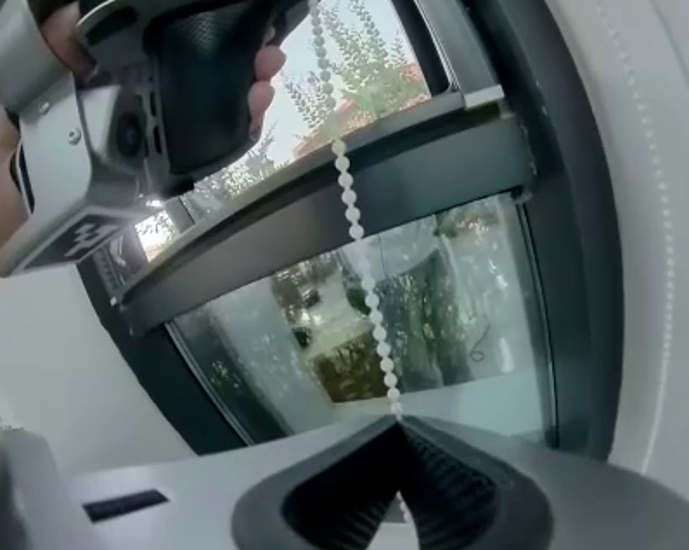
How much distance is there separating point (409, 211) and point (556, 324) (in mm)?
224

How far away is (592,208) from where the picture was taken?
131mm

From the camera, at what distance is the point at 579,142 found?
4.86 inches

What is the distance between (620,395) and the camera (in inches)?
6.07

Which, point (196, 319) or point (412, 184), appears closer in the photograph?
point (412, 184)

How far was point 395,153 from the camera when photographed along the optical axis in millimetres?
224

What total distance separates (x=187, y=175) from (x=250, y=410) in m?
0.690

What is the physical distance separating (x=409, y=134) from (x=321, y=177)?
0.093 metres

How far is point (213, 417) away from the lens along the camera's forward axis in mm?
591

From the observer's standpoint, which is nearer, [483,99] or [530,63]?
[530,63]

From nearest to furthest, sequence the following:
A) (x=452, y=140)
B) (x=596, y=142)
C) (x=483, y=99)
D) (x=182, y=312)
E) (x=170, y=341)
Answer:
(x=596, y=142) → (x=483, y=99) → (x=452, y=140) → (x=182, y=312) → (x=170, y=341)

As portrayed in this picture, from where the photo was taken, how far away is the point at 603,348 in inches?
5.98

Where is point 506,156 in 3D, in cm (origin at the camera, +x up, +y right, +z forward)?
(10.6, 13.6, 18.9)

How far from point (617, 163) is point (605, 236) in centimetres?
5.4

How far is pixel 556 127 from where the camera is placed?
0.418ft

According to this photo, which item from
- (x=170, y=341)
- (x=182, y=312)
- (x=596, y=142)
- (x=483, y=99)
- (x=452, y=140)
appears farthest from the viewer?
(x=170, y=341)

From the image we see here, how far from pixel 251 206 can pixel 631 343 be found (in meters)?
0.392

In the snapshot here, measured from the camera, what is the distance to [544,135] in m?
0.145

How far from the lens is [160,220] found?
0.632 m

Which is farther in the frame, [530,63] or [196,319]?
[196,319]

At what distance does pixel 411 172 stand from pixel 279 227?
0.152 meters

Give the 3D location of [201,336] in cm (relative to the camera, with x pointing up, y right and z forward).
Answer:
(-13.9, -33.8, 59.0)

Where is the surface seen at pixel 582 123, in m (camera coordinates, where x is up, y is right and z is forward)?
(0.108, 0.155, 0.119)
